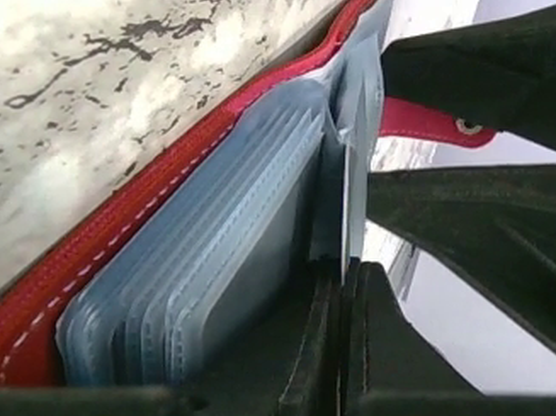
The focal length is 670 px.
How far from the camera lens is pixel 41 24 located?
68 millimetres

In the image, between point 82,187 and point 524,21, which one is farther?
point 524,21

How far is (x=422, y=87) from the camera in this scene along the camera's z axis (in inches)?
8.05

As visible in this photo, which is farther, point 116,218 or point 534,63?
point 534,63

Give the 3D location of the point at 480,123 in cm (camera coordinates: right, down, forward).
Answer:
(6.7, -2.8, 21.2)

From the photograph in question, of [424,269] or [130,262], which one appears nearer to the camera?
[130,262]

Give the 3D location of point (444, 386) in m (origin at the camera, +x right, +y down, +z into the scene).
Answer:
(0.020, 0.021, 0.078)

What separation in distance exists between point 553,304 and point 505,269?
0.02 metres

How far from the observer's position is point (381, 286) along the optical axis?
0.403 feet

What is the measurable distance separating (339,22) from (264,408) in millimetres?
105

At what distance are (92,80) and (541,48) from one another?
0.478 feet

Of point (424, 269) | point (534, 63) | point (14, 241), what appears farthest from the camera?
point (424, 269)

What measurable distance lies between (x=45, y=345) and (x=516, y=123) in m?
0.17

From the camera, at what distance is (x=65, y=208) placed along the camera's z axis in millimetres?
82

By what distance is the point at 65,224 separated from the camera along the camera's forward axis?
83 millimetres

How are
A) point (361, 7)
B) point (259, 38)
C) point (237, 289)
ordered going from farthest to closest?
point (361, 7) → point (259, 38) → point (237, 289)

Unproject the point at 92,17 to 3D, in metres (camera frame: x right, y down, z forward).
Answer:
(-0.020, -0.020, 0.074)

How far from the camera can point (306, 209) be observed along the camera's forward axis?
129mm

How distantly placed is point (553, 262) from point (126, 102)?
0.394 ft

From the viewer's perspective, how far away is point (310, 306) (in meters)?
0.11

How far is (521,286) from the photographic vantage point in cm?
18.0

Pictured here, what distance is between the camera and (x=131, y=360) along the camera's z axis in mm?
83

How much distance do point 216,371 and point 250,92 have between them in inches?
2.11
